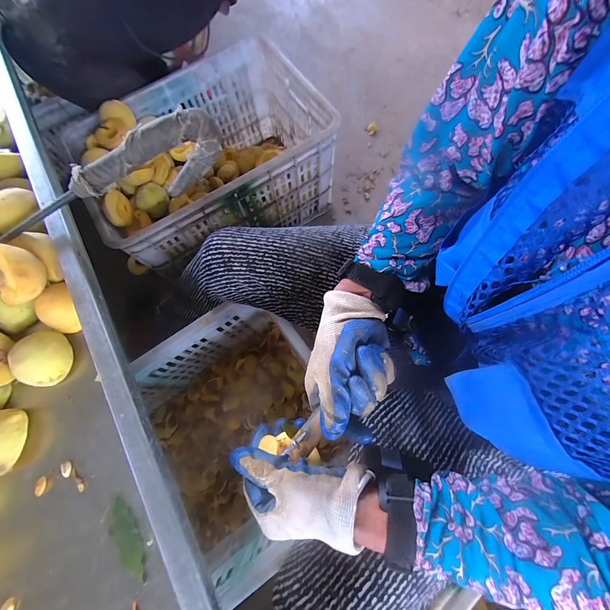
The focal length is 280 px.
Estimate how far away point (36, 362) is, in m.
0.302
